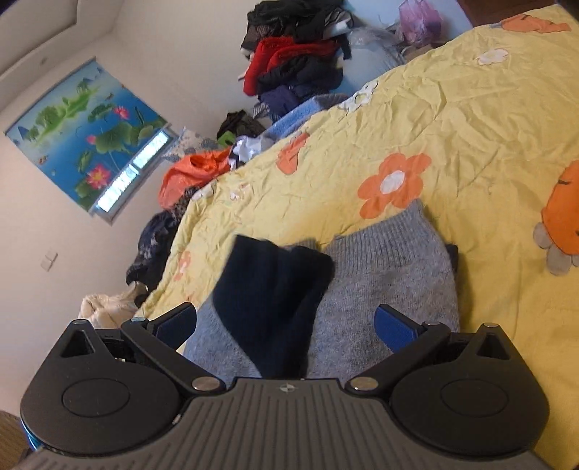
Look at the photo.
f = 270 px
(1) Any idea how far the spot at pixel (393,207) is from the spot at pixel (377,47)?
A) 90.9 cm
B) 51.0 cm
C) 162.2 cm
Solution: C) 162.2 cm
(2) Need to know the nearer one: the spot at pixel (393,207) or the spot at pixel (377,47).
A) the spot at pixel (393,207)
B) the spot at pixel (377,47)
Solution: A) the spot at pixel (393,207)
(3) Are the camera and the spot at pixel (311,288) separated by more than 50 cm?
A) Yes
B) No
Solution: B) No
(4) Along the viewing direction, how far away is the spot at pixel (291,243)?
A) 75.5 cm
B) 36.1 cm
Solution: B) 36.1 cm
